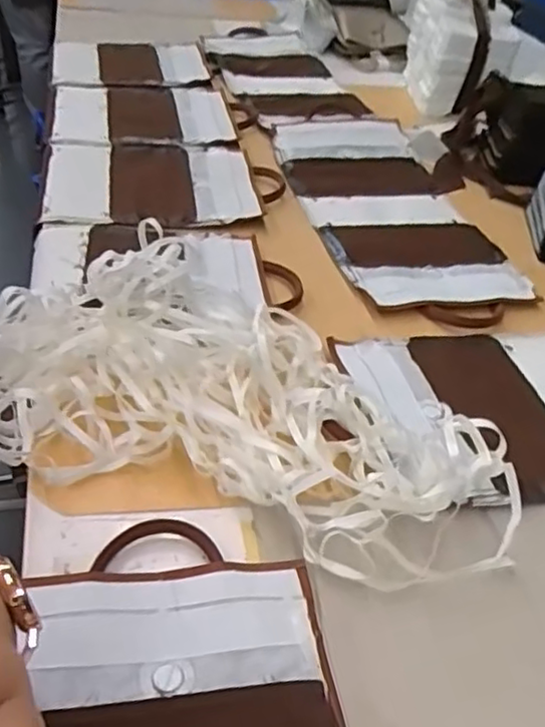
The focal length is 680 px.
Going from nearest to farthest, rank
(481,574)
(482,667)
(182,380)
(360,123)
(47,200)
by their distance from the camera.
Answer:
(482,667) < (481,574) < (182,380) < (47,200) < (360,123)

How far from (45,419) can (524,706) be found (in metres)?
0.448

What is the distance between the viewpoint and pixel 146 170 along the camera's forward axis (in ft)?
3.548

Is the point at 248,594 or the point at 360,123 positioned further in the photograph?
the point at 360,123

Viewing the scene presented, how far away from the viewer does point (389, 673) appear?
48.4cm

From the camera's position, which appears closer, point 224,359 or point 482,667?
point 482,667

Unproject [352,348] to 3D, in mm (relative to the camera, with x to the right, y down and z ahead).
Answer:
(89, -16, 778)

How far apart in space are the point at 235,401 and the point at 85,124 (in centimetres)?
75.7

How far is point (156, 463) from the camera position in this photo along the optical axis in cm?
59.9

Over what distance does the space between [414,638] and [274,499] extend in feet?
0.498

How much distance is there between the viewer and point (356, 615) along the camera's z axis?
0.514m

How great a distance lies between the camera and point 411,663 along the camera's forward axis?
493mm

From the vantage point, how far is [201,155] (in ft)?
3.666

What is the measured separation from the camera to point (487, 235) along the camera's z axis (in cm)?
104.8

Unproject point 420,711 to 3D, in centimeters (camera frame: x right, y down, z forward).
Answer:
(10.4, 24.5, 46.7)

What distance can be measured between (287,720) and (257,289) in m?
0.511

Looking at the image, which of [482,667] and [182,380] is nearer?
[482,667]

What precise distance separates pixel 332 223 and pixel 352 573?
0.607 m

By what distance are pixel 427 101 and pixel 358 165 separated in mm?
335

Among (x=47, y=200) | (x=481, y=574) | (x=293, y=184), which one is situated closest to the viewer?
(x=481, y=574)

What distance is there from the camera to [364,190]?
1.113m

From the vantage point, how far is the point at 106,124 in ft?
3.936

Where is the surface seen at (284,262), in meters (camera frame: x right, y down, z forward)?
(0.014, -0.130, 0.898)
